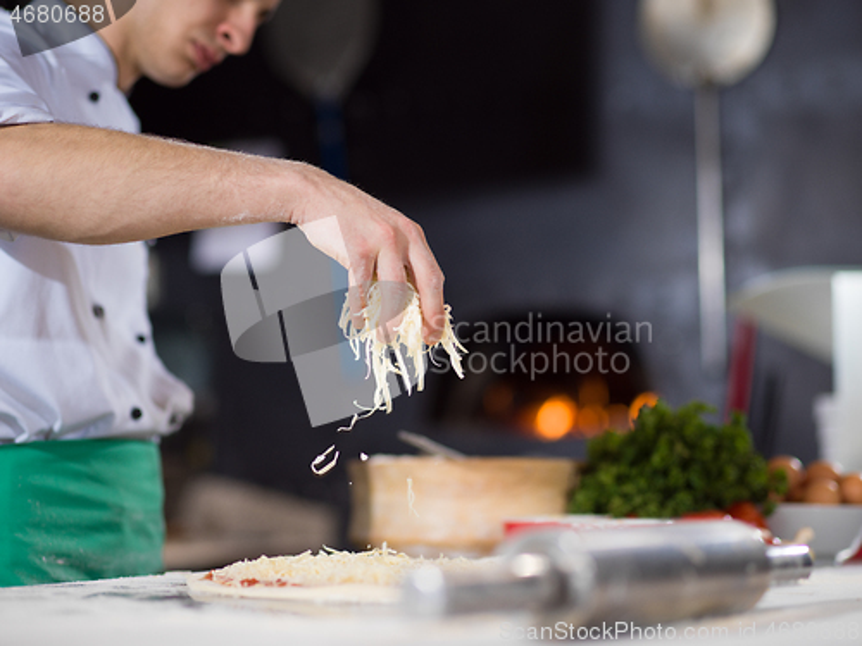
Operator: How long is the pizza dough physically?
Robot: 0.29 meters.
Operator: Figure out the length of the wooden bowl.
Robot: 0.28 meters.
Operator: Estimate the distance from the camera to the metal rolling pin near (616, 576).
Robot: 1.07 meters.
